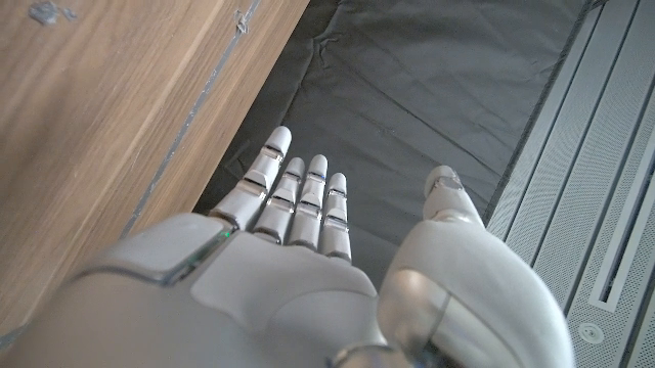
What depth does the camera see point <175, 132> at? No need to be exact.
The depth is 32 cm.
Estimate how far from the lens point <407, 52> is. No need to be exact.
Point <407, 52> sits about 69 cm away.
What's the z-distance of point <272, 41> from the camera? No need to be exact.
It's 51 cm away.
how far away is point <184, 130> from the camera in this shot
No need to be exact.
Around 34 cm.
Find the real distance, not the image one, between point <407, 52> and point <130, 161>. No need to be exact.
Around 73 cm.
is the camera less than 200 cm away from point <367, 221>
yes
